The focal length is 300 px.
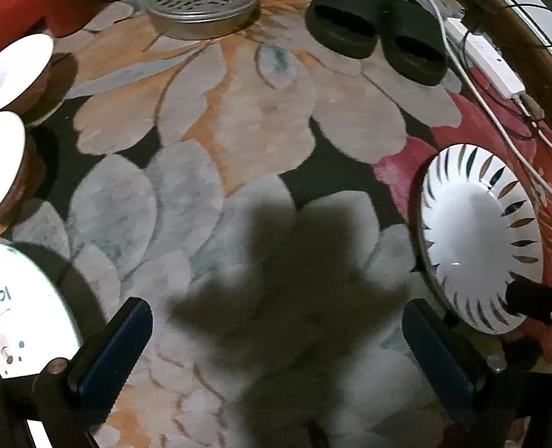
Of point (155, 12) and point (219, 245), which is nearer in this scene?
point (219, 245)

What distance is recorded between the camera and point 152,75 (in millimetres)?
263

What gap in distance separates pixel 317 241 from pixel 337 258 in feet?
0.071

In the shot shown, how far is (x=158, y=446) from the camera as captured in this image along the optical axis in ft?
0.557

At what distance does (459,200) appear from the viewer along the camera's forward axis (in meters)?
0.272

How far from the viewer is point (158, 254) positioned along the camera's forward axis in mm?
216

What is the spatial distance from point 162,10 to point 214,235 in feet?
0.829

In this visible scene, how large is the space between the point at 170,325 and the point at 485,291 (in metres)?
0.291

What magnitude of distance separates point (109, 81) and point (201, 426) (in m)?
0.328

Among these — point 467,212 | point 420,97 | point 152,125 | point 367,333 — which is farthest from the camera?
point 420,97

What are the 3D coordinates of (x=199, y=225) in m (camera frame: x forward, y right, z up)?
(0.228, -0.059, -0.001)

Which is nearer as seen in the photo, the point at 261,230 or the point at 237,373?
the point at 237,373

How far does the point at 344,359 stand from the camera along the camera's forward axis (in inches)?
8.44

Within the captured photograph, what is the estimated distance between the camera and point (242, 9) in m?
0.268

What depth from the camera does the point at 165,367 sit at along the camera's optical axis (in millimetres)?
192

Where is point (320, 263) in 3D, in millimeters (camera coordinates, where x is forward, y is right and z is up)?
(234, 35, -31)

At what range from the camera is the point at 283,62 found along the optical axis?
11.56 inches

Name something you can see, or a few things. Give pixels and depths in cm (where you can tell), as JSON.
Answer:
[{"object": "perforated metal lid", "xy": [203, 0], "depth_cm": 26.2}, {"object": "white cable", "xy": [545, 137]}, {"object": "carpet", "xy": [232, 124], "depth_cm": 25.9}, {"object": "power strip", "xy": [494, 61], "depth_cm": 36.0}]
